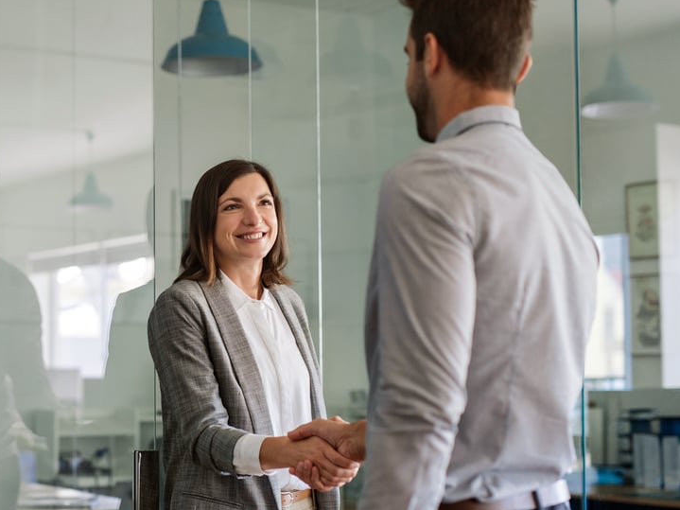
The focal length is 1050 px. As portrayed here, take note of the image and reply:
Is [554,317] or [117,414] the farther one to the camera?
[117,414]

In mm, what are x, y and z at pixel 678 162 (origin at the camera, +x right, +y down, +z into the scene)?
(842, -230, 2613)

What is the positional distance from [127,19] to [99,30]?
87 millimetres

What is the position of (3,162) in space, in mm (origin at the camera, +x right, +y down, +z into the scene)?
(-853, -235, 2661)

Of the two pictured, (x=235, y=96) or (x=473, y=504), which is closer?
(x=473, y=504)

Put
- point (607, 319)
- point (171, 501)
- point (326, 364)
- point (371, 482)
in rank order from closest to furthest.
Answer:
point (371, 482) → point (171, 501) → point (607, 319) → point (326, 364)

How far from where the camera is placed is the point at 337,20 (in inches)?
136

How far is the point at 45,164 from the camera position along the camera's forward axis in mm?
2698

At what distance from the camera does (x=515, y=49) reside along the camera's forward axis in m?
1.44

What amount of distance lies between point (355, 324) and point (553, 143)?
95cm

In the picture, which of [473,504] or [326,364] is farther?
[326,364]

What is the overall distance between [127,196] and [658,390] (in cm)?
145

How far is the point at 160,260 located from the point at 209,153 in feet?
1.25

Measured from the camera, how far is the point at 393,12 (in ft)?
11.7

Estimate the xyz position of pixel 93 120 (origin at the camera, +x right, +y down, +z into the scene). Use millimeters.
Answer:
(-650, -354, 2765)

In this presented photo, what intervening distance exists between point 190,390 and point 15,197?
2.78 feet

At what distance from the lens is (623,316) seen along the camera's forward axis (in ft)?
8.72

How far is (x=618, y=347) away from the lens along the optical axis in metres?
2.65

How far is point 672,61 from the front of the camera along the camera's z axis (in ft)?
8.67

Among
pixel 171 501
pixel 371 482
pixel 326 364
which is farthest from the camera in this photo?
pixel 326 364

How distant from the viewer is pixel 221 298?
90.3 inches

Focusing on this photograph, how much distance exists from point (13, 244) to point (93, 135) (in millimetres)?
352

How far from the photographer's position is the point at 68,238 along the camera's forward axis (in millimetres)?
2718
